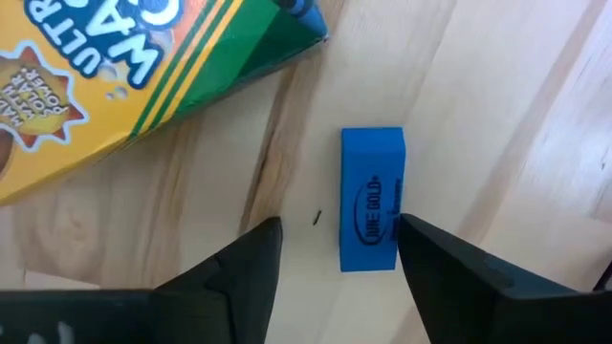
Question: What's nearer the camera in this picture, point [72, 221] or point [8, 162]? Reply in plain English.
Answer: Point [8, 162].

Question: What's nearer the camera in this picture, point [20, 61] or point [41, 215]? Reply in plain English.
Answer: Point [20, 61].

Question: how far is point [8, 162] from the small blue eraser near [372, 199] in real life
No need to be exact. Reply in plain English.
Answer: Roughly 0.10m.

